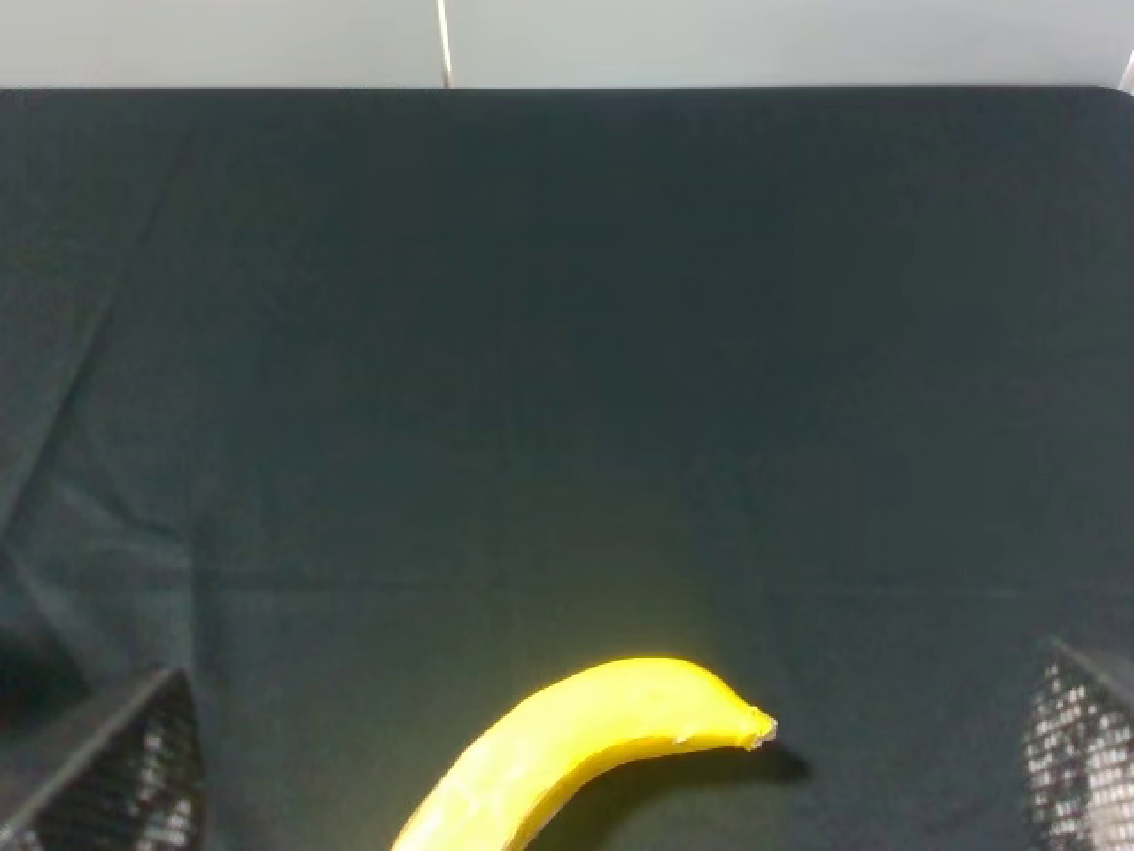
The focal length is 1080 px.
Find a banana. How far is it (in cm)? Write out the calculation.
Pixel: (624, 710)
Endpoints: (405, 823), (726, 684)
Size in the image = √((726 - 405)² + (823 - 684)²) = 350 px
True size ≈ 11.9 cm
Distance = focal length · true size / size in the image = 1080 · 11.9 / 350 = 36.7 cm
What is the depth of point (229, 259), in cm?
57.2
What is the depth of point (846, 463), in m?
0.499
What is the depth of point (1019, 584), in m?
0.457
